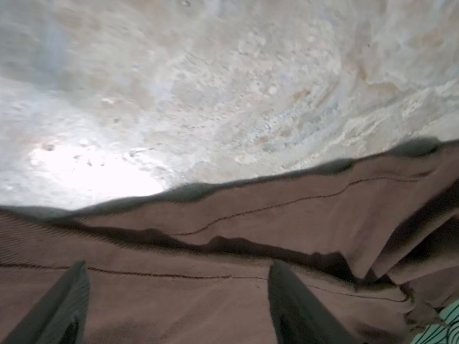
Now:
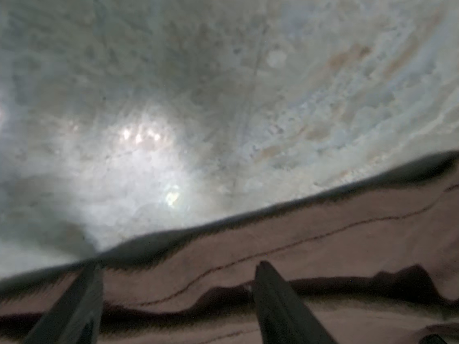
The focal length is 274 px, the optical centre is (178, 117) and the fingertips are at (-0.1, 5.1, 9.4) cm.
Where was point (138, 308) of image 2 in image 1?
[176, 237]
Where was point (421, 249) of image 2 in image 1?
[341, 234]
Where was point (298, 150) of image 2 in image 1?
[276, 141]
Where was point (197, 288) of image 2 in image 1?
[212, 230]
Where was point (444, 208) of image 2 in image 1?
[350, 199]
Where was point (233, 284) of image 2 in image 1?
[230, 235]
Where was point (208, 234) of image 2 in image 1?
[224, 189]
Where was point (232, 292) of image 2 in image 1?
[228, 242]
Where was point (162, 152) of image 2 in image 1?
[216, 129]
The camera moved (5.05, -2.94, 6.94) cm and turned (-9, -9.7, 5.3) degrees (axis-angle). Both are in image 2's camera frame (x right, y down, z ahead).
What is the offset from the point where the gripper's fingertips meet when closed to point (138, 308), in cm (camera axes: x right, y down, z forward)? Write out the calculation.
Match in image 1: (176, 237)
Lens distortion: small
Without the rotation = (176, 237) rotated by (9, 9.7, -5.3) degrees = (230, 188)
Shift in y = 188 - 308 = -120 px
Pixels from centre = 188 - 117 = 71 px
Depth = (focal length * move down - pixels from centre * move ahead) / shift = (274 * (-2.94) - 71 * 6.94) / (-120) = (-805.56 - 492.74) / (-120) = -1298.3 / (-120) = 10.8 cm
Right of the camera: about -1.6 cm
Down from the camera: about 7.0 cm
Offset = (right, down, depth) - fingertips = (-1.6, 7.0, 10.8) - (-0.1, 5.1, 9.4) = (-1.5, 1.9, 1.4) cm
Between the fingers? no
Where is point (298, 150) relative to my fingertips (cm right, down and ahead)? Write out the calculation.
Match in image 1: (276, 141)
Lens distortion: small
Without the rotation = (276, 141) rotated by (9, 9.7, -5.3) degrees = (332, 86)
Shift in y = 86 - 150 = -64 px
Pixels from centre = 86 - 117 = -31 px
Depth = (focal length * move down - pixels from centre * move ahead) / shift = (274 * (-2.94) - (-31) * 6.94) / (-64) = (-805.56 - (-215.14)) / (-64) = -590.42 / (-64) = 9.2 cm
Right of the camera = (x - centre x) * depth / focal length = (298 - 178) * 9.2 / 274 = 4.0 cm
Down from the camera = (y - centre y) * depth / focal length = (150 - 117) * 9.2 / 274 = 1.1 cm
Offset = (right, down, depth) - fingertips = (4.0, 1.1, 9.2) - (-0.1, 5.1, 9.4) = (4.1, -4.0, -0.2) cm
Between the fingers? no
